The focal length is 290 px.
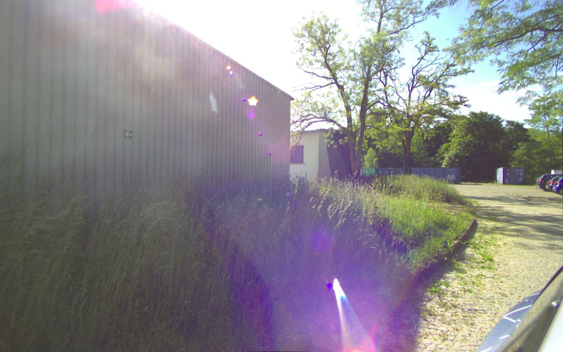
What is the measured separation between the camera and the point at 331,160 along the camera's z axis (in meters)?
23.9

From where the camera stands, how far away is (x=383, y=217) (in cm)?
616

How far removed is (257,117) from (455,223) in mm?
6773

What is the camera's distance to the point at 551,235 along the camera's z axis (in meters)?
7.52

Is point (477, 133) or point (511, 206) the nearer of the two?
point (511, 206)

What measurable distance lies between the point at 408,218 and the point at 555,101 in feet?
205

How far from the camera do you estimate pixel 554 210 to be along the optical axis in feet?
42.1

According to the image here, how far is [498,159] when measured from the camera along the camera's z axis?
56542 millimetres

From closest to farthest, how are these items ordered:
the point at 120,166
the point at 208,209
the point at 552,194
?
the point at 208,209, the point at 120,166, the point at 552,194

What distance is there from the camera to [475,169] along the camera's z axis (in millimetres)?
64095

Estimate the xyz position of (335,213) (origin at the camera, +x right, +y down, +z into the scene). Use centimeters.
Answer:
(122, 84, 620)

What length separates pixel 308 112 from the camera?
60.0ft

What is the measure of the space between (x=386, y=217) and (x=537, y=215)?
9.27 m

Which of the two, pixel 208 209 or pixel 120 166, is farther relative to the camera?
pixel 120 166

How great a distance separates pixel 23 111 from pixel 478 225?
11.8 metres

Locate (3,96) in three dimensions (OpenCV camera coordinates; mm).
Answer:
(-4291, -1142, 4549)

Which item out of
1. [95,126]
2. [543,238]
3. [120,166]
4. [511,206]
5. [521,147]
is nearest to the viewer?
[95,126]

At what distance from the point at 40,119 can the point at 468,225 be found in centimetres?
1050

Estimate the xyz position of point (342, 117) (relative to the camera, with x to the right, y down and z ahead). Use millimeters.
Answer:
(4916, -4063, 22187)

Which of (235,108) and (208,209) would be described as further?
(235,108)

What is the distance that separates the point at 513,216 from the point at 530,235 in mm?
4290

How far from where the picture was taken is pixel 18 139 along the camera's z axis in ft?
15.5

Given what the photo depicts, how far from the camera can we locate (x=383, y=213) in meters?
6.29
